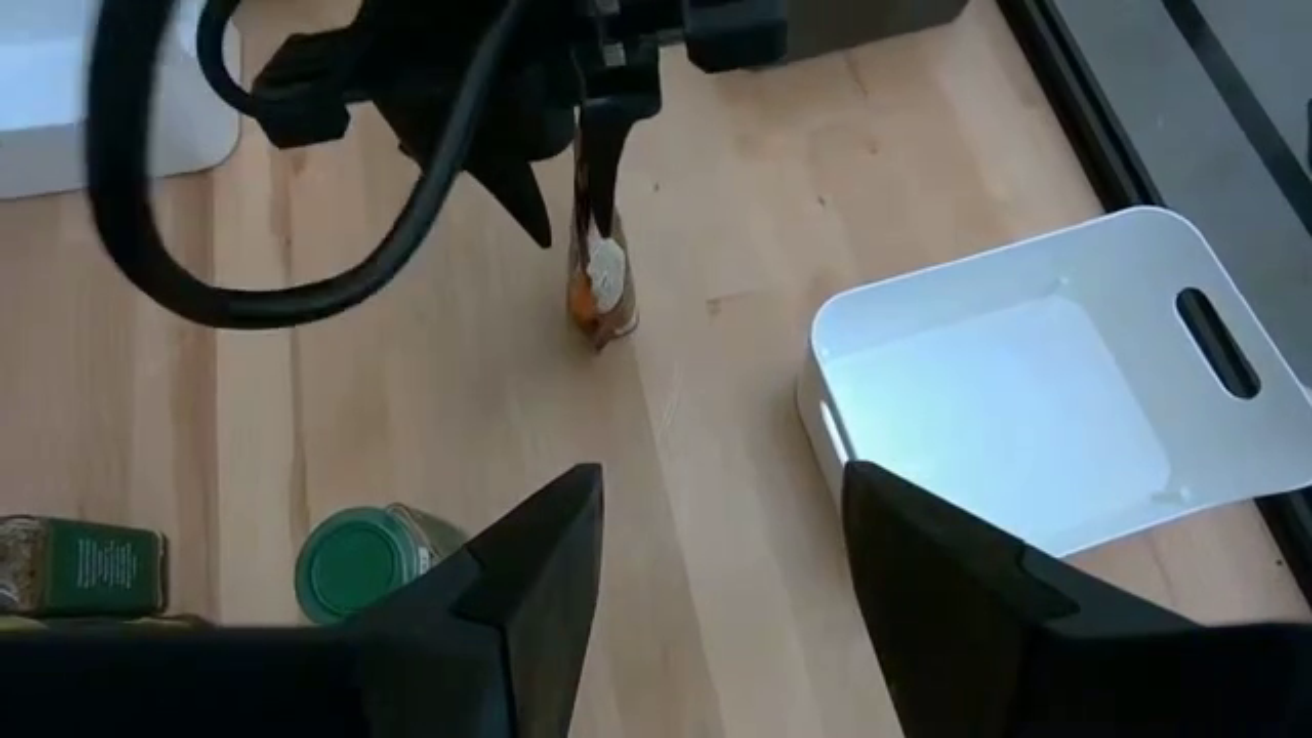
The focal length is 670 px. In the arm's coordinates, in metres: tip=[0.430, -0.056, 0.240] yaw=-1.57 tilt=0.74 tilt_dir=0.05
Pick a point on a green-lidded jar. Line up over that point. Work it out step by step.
Green-lidded jar: pixel (372, 550)
Where the gripper would land: (704, 586)
Offset right in the picture ~ -0.122 m
Offset up in the picture ~ 0.005 m
Picture right, in the arm's axes = (cos(yaw), sin(yaw)) = (cos(-1.57), sin(-1.57)) = (0.001, -1.000)
Picture up, in the arm's axes = (-sin(yaw), cos(yaw)) = (1.000, 0.001)
Move = offset right * picture right + offset up * picture up = -0.122 * (0.001, -1.000) + 0.005 * (1.000, 0.001) = (0.005, 0.122) m
Target = tip + move = (0.430, -0.056) + (0.005, 0.122) = (0.435, 0.066) m
Length of the move = sqrt(0.005**2 + 0.122**2) = 0.122 m
Lined up to begin with (within 0.02 m)? 0.122 >= 0.02, so no
